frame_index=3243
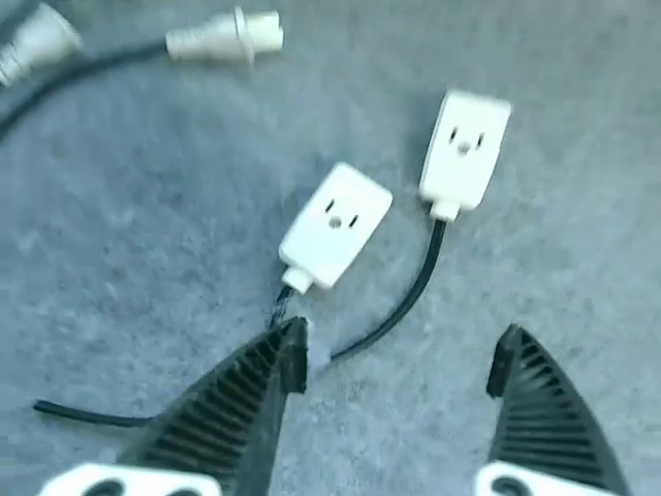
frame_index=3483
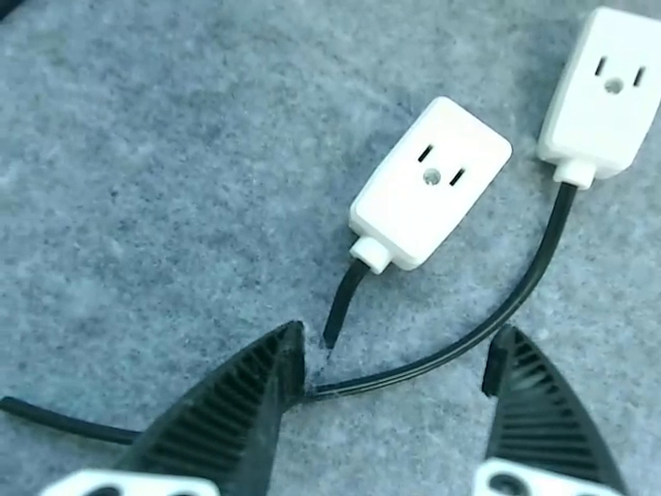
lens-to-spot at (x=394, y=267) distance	156 mm
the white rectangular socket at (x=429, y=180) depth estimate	146 mm
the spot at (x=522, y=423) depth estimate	90 mm
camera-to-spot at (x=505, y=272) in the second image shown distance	159 mm
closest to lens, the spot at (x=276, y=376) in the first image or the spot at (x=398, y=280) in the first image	the spot at (x=276, y=376) in the first image
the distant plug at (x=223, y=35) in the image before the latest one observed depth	237 mm
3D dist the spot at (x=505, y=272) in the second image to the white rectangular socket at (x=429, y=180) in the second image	43 mm
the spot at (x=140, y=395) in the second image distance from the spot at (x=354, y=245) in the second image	79 mm
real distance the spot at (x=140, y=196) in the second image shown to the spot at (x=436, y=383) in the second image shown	113 mm
